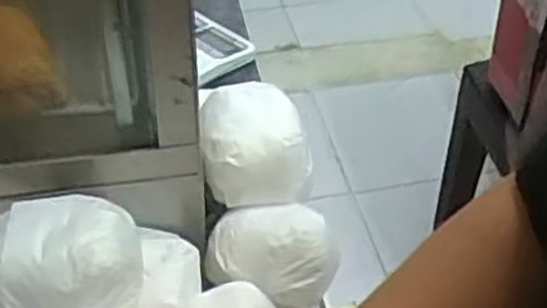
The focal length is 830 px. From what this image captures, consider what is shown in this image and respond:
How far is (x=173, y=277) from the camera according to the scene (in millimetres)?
488

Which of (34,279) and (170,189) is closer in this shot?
(34,279)

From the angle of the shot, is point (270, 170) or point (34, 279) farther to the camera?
point (270, 170)

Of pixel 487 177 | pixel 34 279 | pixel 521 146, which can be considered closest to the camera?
pixel 34 279

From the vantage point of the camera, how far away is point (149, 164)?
0.507 meters

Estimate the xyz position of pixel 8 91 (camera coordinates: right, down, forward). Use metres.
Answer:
(-0.155, -0.036, 0.479)

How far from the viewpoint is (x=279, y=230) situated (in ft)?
1.767

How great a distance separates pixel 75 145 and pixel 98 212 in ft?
0.285

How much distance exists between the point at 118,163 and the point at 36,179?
0.051 m

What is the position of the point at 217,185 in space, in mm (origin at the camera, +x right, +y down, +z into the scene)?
(-38, 21, 553)

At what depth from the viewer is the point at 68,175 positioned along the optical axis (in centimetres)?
50.3

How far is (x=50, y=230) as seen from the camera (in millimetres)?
432

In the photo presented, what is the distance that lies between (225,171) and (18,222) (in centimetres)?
14.9

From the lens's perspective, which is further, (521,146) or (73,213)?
(521,146)

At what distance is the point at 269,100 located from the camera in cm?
56.9

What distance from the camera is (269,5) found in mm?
2449

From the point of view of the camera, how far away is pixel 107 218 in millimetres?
441

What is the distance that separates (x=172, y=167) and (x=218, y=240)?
66 millimetres

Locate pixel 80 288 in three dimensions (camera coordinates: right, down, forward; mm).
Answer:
(-98, 68, 419)

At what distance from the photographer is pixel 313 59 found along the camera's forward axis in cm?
225.4

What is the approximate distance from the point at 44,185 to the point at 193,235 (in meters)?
0.105

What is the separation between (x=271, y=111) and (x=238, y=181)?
5.5 centimetres

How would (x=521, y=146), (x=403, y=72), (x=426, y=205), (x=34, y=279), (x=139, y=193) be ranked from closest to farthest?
(x=34, y=279) < (x=139, y=193) < (x=521, y=146) < (x=426, y=205) < (x=403, y=72)
